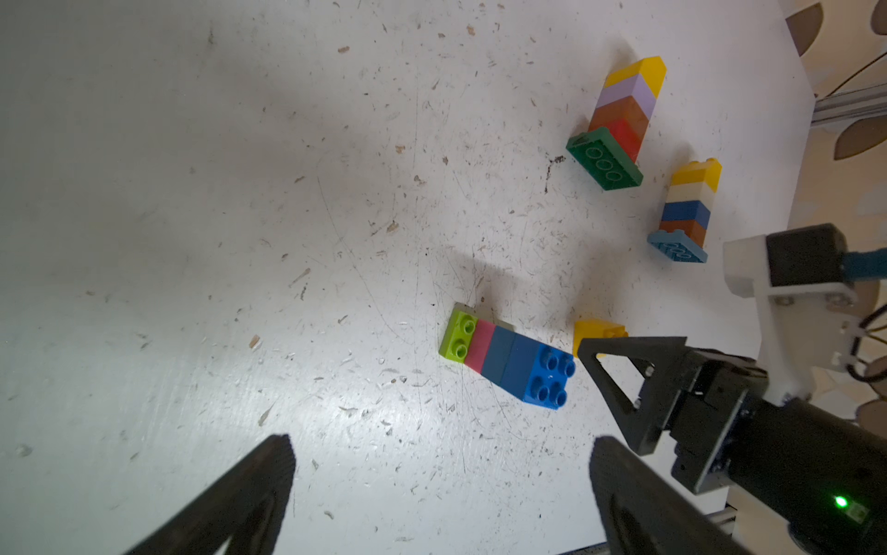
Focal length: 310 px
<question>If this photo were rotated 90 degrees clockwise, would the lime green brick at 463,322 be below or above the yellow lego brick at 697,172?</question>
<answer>Above.</answer>
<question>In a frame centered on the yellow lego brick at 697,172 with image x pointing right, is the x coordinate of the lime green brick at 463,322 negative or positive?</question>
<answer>Negative.</answer>
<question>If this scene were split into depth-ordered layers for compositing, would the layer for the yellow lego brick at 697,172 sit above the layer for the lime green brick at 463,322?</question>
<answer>No.</answer>
